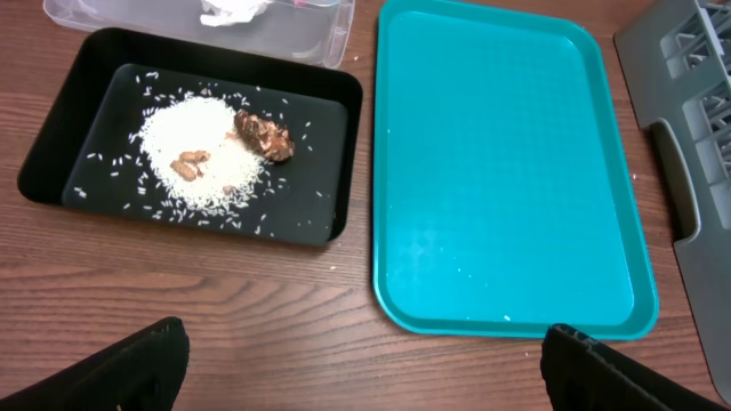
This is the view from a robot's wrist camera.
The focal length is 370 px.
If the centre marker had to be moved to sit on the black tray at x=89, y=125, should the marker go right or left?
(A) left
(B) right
(A) left
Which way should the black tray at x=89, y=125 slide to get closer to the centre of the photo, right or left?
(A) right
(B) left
(A) right
